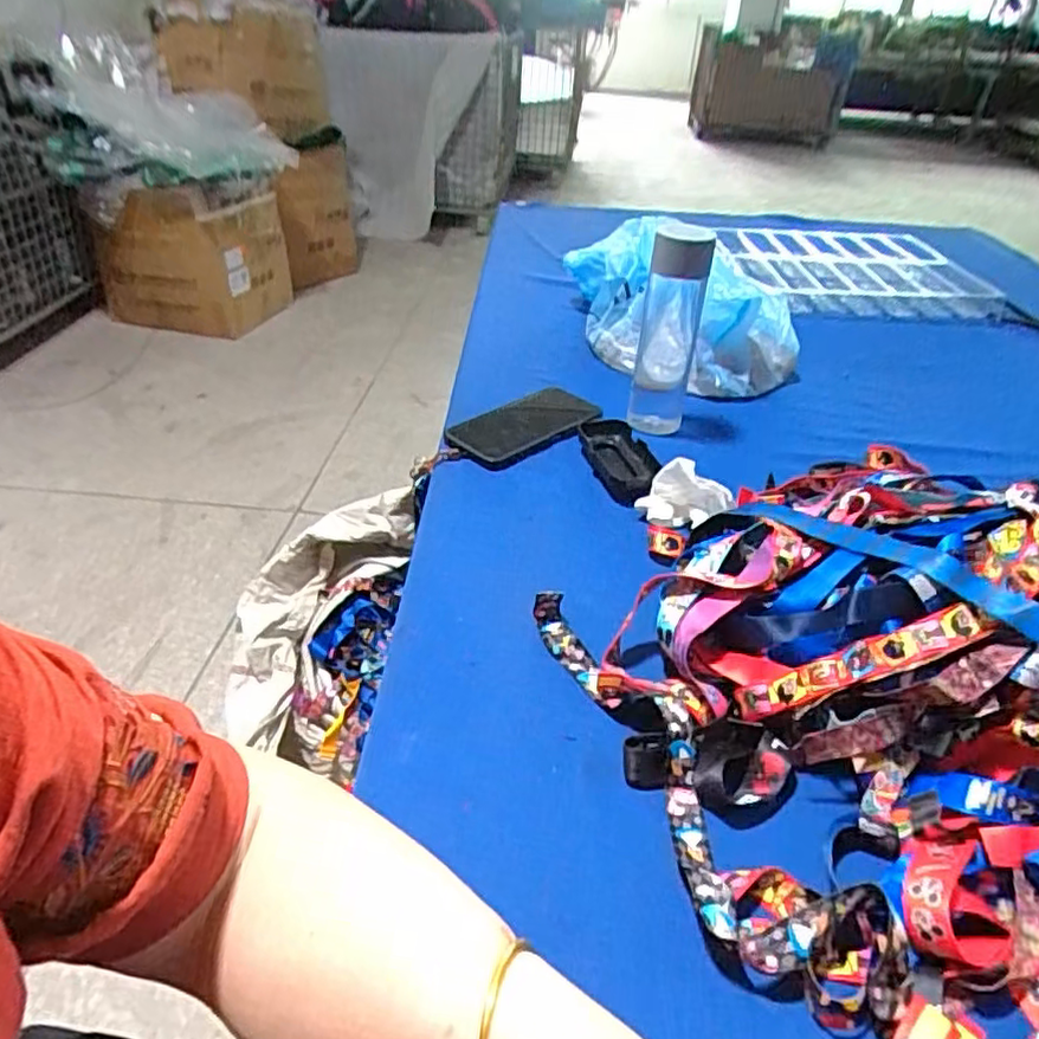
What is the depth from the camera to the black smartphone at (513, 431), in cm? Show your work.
Edge pixels: (460, 453), (588, 401)
Real size parallel to the image plane ≈ 14.1 cm
Size in the image = √((588 - 460)² + (453 - 401)²) = 138 px
Focal length ≈ 740 px
Depth = focal length · real size / size in the image = 740 · 14.1 / 138 = 75.6 cm
